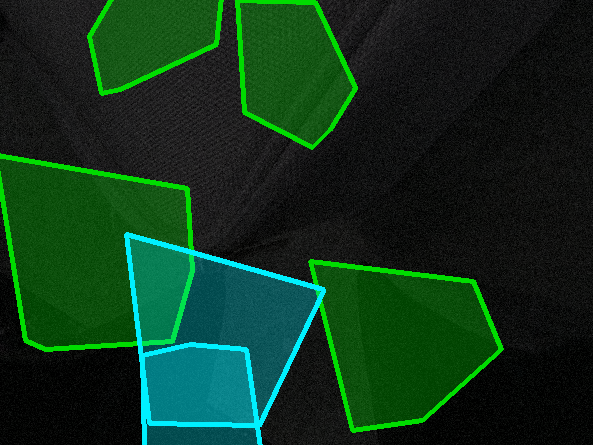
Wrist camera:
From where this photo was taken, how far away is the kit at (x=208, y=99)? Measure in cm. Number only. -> 10.9
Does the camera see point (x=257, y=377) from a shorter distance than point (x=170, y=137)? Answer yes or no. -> no
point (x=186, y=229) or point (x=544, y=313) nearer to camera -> point (x=186, y=229)
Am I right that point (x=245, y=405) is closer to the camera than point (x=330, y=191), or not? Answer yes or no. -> no
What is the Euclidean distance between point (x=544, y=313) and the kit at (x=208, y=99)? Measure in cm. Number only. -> 15.0
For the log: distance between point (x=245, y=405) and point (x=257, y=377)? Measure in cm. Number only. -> 2.7
